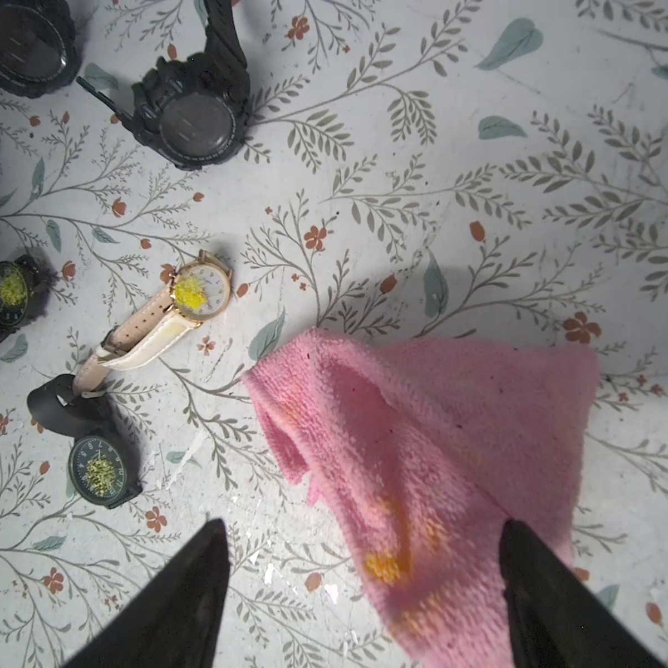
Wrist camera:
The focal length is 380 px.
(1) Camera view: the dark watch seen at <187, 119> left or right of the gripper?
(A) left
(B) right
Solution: (A)
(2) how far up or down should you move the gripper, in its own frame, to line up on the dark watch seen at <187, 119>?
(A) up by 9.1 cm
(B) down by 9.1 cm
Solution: (A)
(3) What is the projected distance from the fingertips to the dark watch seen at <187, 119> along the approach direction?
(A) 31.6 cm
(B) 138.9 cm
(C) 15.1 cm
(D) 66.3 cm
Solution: (C)
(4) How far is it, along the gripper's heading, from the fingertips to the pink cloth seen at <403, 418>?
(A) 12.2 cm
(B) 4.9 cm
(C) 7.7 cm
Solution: (B)
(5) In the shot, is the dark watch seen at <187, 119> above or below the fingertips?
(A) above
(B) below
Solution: (A)
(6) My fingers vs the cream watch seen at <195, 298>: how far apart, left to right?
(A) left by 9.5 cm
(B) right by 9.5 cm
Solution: (A)
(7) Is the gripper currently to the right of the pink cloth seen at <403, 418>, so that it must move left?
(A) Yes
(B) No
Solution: (B)
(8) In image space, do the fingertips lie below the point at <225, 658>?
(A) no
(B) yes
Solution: (A)
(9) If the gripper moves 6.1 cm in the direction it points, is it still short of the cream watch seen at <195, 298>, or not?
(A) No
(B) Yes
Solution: (B)
